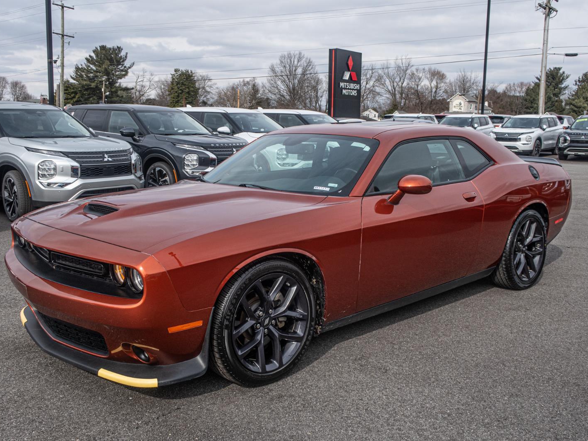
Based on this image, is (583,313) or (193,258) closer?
(193,258)

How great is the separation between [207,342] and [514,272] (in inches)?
123

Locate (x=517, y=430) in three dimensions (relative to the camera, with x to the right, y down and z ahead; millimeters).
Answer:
(1097, 1027, 2800)

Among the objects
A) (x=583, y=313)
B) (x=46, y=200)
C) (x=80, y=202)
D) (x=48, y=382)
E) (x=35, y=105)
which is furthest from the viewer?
(x=35, y=105)

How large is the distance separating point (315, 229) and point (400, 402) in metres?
1.07

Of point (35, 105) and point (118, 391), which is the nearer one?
point (118, 391)

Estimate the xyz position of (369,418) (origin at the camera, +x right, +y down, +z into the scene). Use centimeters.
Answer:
(38, 100, 289)

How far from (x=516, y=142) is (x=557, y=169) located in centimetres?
1746

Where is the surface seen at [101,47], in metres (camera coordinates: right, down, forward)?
(-22.84, -20.56, 67.68)

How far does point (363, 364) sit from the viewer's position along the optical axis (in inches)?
139

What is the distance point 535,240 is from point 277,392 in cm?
318

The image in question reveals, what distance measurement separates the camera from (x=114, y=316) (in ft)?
9.10

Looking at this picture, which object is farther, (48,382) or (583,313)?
(583,313)

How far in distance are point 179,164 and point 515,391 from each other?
7.37 meters

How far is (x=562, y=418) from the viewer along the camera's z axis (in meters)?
2.92

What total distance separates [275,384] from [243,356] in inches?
12.3

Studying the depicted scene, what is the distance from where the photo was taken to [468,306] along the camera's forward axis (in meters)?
4.70

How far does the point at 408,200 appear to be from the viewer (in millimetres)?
3967

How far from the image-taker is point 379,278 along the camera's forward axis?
149 inches

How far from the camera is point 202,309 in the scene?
2.89 metres

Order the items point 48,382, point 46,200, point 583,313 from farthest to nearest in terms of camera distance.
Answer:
1. point 46,200
2. point 583,313
3. point 48,382

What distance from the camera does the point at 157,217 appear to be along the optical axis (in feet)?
10.7

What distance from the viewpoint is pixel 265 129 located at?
13.8 metres
